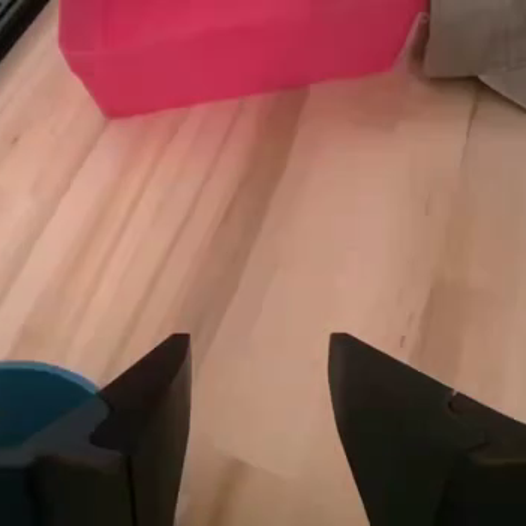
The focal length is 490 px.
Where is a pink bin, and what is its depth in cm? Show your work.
Pixel: (159, 53)
Edges: (66, 58), (396, 58)
Apparent size = 396 - 66 = 330 px
Real size ≈ 24.2 cm
Distance from the camera = focal length * real size / apparent size = 490 * 24.2 / 330 = 35.9 cm
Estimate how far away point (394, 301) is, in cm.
29.1
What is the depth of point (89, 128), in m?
0.382
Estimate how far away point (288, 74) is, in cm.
36.7
